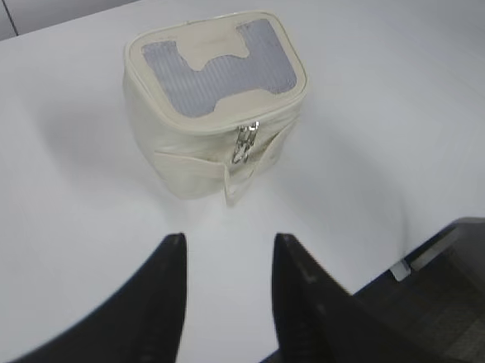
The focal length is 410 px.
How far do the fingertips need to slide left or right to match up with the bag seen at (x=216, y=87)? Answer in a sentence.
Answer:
The side-to-side move that centers the gripper on the bag is 0.4 in left.
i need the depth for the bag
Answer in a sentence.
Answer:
The range from the camera to the bag is 15.8 in.
